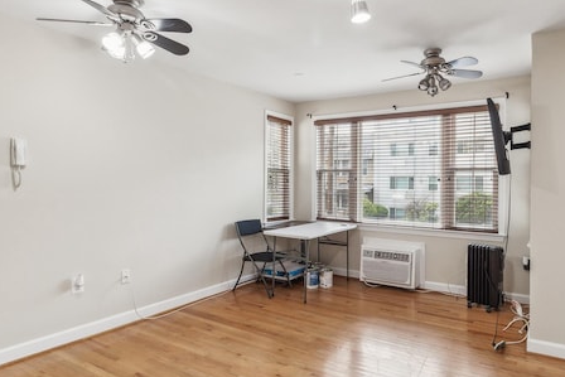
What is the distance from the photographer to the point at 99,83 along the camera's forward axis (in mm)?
3374

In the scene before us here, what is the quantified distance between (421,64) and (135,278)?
3278mm

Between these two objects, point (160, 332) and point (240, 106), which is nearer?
point (160, 332)

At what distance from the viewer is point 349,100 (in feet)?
16.5

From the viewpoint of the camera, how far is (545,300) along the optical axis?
8.68 ft

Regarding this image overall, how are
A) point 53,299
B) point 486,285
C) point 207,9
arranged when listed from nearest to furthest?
point 207,9, point 53,299, point 486,285

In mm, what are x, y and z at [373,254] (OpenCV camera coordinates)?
(1159, 825, 4520)

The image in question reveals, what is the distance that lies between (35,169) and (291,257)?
276 cm

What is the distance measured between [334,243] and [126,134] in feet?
9.54

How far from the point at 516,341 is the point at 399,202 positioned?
216cm

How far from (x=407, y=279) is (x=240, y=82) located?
10.1 feet

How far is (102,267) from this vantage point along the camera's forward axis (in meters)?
3.41

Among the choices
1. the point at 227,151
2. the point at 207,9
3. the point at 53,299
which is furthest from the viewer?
the point at 227,151

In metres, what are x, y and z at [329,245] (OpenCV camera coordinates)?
(0.69, 0.81, 5.19)

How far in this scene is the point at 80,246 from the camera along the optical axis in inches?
128

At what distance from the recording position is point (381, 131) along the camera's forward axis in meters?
4.81

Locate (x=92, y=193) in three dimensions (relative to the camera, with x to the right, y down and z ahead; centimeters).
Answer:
(-161, 5, 333)

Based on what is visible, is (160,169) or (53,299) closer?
(53,299)

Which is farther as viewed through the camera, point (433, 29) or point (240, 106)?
point (240, 106)

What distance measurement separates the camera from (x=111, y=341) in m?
3.21

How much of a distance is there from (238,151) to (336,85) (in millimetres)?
1443

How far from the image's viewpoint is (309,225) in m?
4.98

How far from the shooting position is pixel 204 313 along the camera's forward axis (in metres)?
3.78
